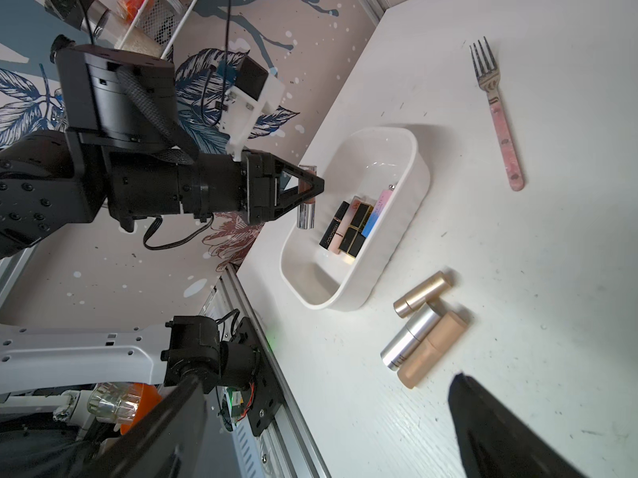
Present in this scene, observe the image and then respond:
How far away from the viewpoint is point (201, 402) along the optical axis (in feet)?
0.32

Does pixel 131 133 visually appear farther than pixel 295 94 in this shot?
No

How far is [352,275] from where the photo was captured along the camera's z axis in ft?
1.01

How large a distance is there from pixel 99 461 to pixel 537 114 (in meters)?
0.40

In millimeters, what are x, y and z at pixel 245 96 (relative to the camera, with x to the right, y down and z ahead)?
(-71, -128, 260)

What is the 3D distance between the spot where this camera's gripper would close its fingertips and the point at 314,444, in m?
0.30

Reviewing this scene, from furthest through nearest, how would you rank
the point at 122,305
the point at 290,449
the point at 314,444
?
the point at 122,305 → the point at 290,449 → the point at 314,444

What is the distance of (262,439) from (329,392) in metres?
0.14

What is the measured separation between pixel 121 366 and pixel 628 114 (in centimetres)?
58.8

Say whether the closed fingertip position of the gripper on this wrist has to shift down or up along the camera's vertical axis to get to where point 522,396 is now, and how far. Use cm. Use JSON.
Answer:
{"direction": "down", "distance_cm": 6.7}

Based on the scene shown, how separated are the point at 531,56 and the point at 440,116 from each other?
0.368ft

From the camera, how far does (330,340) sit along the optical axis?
0.38 metres

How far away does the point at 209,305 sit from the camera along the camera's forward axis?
70.1cm

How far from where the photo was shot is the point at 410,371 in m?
0.26

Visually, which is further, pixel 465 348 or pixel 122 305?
pixel 122 305

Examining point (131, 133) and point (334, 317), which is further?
point (334, 317)

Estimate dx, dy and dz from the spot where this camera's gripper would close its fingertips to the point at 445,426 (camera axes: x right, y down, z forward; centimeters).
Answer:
(11.1, 10.8, 14.6)

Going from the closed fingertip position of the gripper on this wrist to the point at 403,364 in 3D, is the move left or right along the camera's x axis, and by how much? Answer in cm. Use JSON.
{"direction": "right", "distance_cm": 8.3}

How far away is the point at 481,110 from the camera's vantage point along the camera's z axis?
0.34m

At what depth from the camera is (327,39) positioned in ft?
2.16

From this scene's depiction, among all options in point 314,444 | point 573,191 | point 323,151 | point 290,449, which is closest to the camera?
point 573,191

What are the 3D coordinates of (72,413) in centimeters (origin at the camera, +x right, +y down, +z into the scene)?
(-86.9, 57.3, 97.8)

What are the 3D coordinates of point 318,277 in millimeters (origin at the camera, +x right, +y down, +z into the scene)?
(0, 57, 433)

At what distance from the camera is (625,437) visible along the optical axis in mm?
168

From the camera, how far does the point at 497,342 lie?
0.774 feet

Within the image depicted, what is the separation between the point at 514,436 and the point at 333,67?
2.537ft

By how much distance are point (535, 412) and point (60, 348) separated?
1.581 feet
